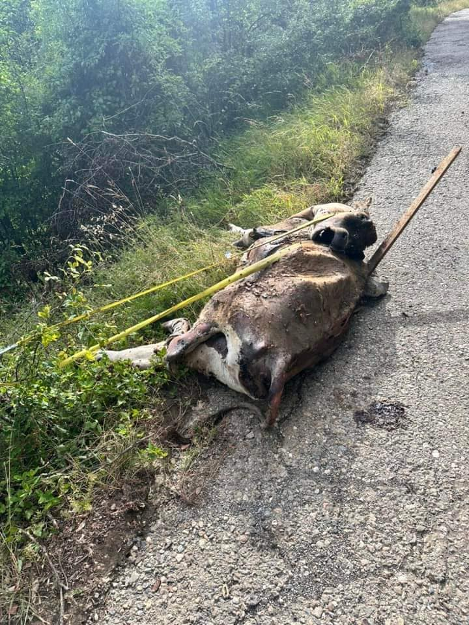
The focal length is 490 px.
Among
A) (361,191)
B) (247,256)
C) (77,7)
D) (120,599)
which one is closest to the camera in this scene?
(120,599)

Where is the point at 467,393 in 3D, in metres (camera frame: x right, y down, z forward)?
(1.52, 0.53, 3.22)

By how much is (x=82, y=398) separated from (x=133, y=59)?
6.08m

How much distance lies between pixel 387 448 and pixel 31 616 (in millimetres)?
2023

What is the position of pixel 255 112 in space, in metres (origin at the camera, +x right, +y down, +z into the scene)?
(0.37, -3.45, 8.53)

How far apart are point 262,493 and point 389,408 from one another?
3.37 ft

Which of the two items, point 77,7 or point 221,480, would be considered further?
point 77,7

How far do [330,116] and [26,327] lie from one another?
17.3 feet

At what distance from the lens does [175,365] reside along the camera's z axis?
3342mm

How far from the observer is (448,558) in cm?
237

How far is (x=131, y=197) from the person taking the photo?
22.5 ft

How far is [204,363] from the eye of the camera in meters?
3.27

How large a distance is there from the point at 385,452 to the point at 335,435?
0.30 m

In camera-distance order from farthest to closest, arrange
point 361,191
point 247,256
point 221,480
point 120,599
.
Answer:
1. point 361,191
2. point 247,256
3. point 221,480
4. point 120,599

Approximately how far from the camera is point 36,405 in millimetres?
2791

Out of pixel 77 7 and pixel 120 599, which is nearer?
pixel 120 599

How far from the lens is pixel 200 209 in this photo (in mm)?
6152

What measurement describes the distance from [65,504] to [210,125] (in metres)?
6.86

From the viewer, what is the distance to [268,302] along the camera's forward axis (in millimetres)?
3088

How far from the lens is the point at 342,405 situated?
3211mm

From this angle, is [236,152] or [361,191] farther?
[236,152]

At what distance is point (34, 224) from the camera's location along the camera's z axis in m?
7.33

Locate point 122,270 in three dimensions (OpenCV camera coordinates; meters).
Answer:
(-1.13, -0.42, 4.96)
